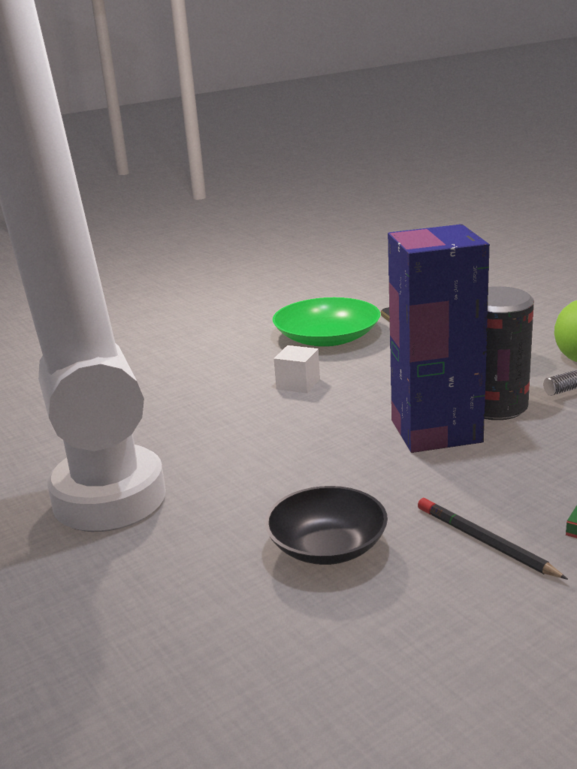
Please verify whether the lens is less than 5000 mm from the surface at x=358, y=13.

Yes.

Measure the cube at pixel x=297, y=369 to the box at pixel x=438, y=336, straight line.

Roughly 215 mm in a straight line.

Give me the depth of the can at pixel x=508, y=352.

I'd say 849 mm.

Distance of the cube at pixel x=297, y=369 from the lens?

Roughly 964 mm from the viewpoint.

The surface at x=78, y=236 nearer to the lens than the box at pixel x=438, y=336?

Yes.

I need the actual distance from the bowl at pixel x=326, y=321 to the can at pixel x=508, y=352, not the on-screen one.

Looks like 346 mm.

